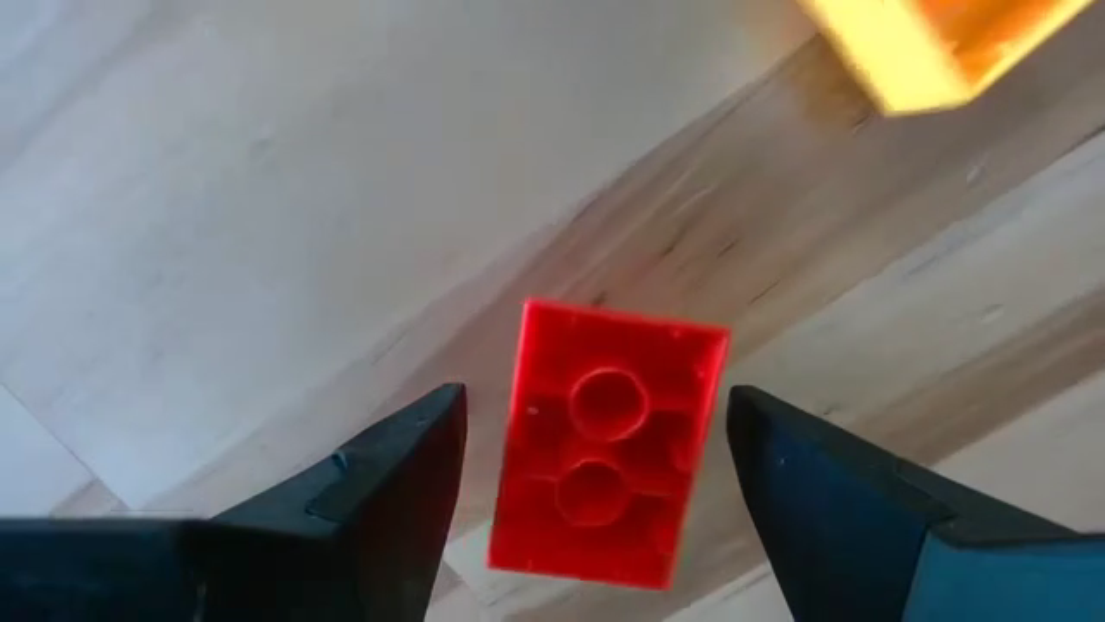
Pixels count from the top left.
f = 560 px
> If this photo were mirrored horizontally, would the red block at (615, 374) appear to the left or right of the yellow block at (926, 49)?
Right.
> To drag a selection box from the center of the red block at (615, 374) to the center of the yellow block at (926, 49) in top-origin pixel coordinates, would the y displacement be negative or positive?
Negative.
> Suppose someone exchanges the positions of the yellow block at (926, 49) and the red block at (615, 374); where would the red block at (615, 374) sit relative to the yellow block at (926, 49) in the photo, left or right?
Right.
